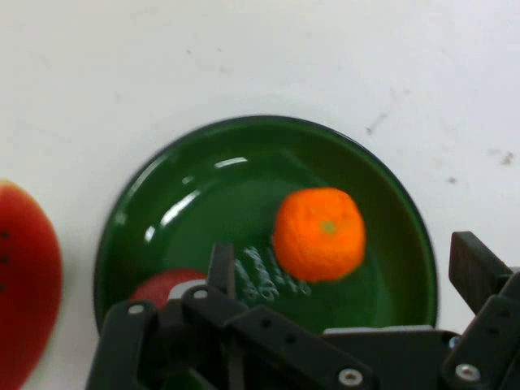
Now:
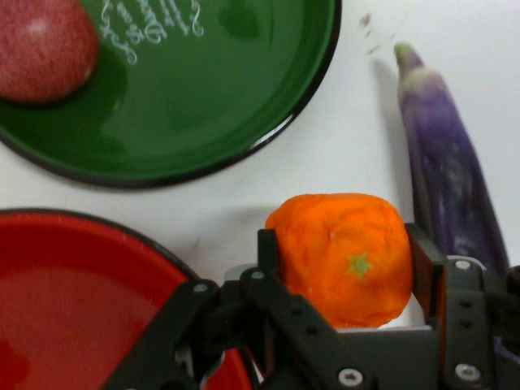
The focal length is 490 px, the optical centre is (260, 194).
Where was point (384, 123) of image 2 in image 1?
out of view
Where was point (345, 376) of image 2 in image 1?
on the gripper
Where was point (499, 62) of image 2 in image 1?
out of view
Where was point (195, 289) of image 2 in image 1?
on the gripper
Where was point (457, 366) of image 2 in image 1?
on the gripper
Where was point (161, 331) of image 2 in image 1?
on the gripper
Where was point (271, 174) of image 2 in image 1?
out of view
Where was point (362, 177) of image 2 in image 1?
out of view
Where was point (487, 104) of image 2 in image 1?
out of view
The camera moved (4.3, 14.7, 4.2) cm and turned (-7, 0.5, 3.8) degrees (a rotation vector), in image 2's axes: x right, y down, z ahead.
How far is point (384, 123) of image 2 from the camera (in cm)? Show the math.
Match in image 1: out of view, so can't triangulate
Depth by eye ≈ 31.5 cm
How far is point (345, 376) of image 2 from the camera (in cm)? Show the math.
Match in image 1: it moves with the camera, so can't triangulate
Depth by eye ≈ 9.4 cm
